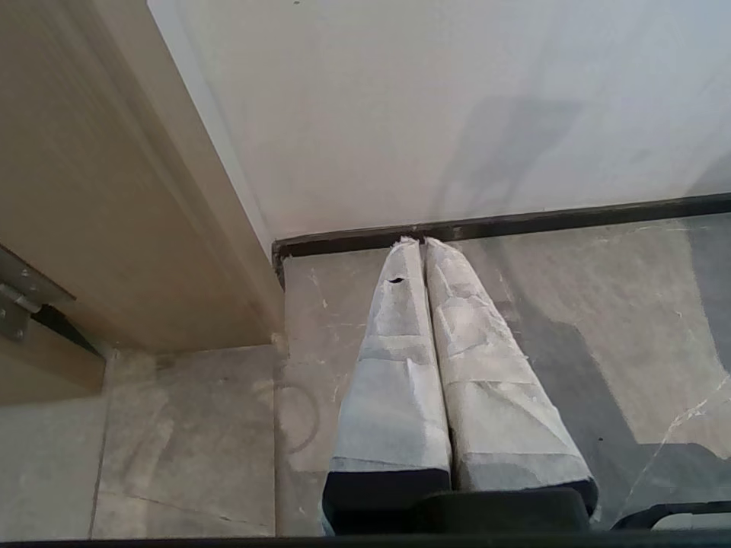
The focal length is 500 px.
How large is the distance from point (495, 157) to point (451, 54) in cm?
19.2

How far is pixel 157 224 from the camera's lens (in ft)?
1.504

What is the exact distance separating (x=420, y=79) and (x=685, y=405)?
575 mm

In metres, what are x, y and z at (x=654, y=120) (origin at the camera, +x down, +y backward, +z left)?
(-0.197, -0.629, -0.372)

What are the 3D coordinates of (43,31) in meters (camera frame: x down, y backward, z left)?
(-0.137, -0.286, 0.181)

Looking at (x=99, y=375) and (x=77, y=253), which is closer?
(x=77, y=253)

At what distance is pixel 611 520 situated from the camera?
0.625 m

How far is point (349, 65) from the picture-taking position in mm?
514

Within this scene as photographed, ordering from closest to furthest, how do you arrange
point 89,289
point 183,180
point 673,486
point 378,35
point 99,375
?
point 183,180 → point 378,35 → point 89,289 → point 673,486 → point 99,375

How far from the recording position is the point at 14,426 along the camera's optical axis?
714 mm

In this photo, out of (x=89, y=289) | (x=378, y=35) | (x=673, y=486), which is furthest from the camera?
(x=673, y=486)

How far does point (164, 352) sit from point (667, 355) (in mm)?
745

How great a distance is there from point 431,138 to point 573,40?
18.9 cm

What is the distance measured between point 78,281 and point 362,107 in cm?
36.2

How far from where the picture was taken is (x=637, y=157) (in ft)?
2.284

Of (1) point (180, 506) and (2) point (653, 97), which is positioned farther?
(1) point (180, 506)

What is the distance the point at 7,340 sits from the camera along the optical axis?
21.99 inches

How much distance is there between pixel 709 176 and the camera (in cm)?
75.8

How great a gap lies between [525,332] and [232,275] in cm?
44.4

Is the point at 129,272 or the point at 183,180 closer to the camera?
the point at 183,180

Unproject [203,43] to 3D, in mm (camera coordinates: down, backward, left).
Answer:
(-219, -477, 153)

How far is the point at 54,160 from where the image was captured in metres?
0.376

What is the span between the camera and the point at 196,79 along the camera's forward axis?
500 mm
